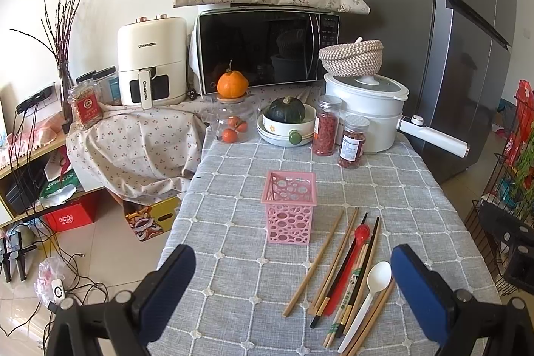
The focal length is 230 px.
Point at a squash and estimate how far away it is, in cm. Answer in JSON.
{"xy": [286, 109], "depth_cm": 58.5}
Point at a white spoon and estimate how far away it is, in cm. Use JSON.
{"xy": [378, 278], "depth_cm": 31.5}
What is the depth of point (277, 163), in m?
0.560
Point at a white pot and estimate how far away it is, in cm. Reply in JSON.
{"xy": [376, 97], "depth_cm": 48.9}
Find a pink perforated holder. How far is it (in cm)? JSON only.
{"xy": [294, 218], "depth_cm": 34.0}
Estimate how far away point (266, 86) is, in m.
0.714
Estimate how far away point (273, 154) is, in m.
0.586
